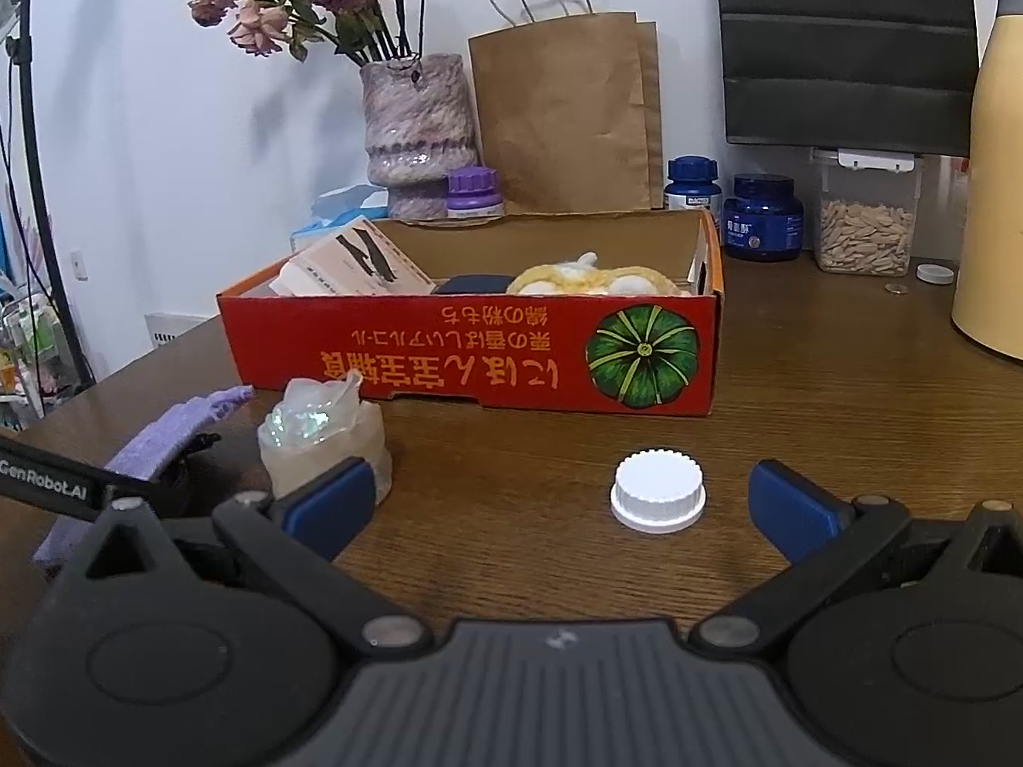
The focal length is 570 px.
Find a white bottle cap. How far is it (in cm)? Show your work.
Pixel: (657, 492)
Opposite edges: (610, 491), (705, 491)
Apparent size = 705 - 610 = 95 px
True size ~ 4.0 cm
Depth = focal length * true size / apparent size = 570 * 4.0 / 95 = 24.0 cm
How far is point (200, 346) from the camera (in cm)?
45.6
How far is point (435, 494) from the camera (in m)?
0.253
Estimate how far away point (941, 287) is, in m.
0.466
